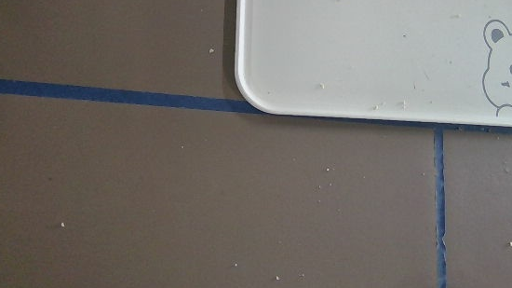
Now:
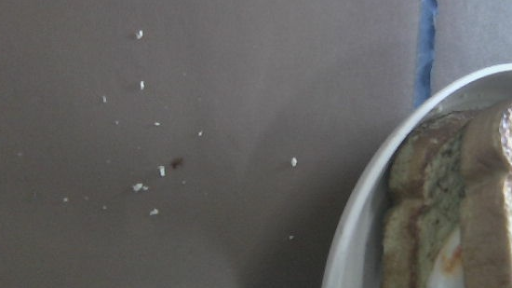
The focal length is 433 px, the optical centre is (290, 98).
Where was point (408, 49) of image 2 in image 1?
[432, 278]
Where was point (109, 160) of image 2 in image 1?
out of view
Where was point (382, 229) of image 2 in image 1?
out of view
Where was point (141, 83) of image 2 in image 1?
out of view
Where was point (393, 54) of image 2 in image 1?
[425, 282]
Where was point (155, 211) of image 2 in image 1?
out of view
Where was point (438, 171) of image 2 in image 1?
out of view
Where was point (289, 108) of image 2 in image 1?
out of view
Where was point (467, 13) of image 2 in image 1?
[462, 249]
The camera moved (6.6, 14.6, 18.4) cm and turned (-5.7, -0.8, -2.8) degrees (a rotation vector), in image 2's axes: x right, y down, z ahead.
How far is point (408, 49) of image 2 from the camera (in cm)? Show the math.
In image 1: (432, 278)
Lens distortion: small
Corrected for the turn = (432, 278) rotated by (5.7, 0.8, 2.8) degrees = (426, 237)
Shift in y = 237 - 49 = 188 px
Pixels from centre = 237 - 98 = 139 px
Depth = (focal length * move down - pixels from centre * move ahead) / shift = (433 * 14.6 - 139 * 18.4) / 188 = (6321.8 - 2557.6) / 188 = 3764.2 / 188 = 20.0 cm
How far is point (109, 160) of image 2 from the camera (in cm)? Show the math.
In image 1: out of view, so can't triangulate
Depth by eye ~ 15.9 cm
